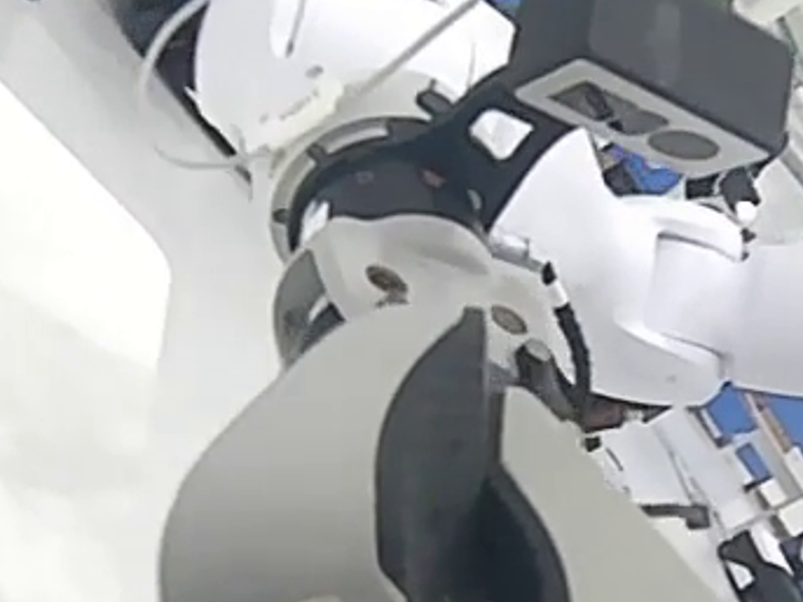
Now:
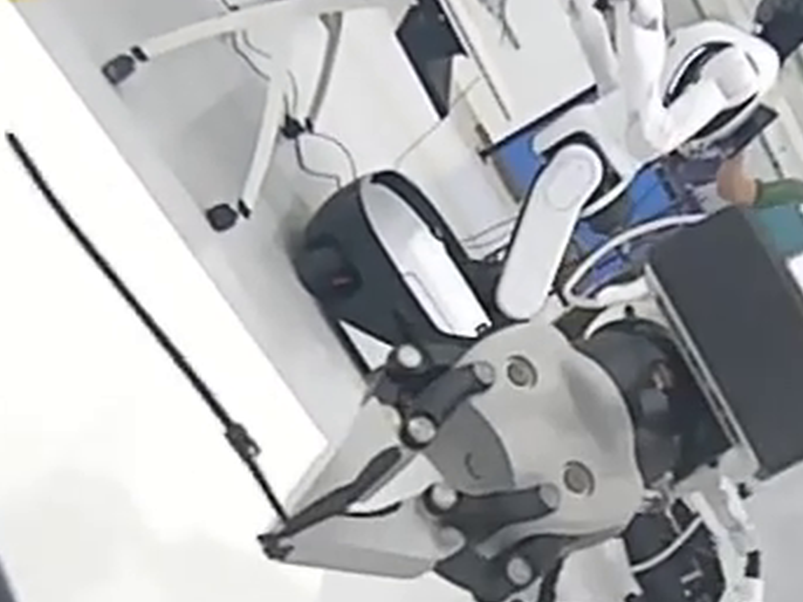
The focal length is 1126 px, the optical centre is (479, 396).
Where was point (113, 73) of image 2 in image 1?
out of view
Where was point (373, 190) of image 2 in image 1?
out of view
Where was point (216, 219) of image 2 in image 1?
out of view
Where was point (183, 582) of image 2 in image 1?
out of view
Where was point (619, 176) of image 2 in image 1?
out of view
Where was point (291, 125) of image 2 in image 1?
out of view
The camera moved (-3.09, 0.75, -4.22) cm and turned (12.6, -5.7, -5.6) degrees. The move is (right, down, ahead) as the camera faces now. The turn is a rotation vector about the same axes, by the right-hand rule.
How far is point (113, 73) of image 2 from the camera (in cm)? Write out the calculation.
Match in image 1: out of view, so can't triangulate
Depth ≈ 243.4 cm
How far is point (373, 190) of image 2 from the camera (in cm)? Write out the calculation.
Match in image 1: out of view, so can't triangulate
Depth ≈ 290.1 cm
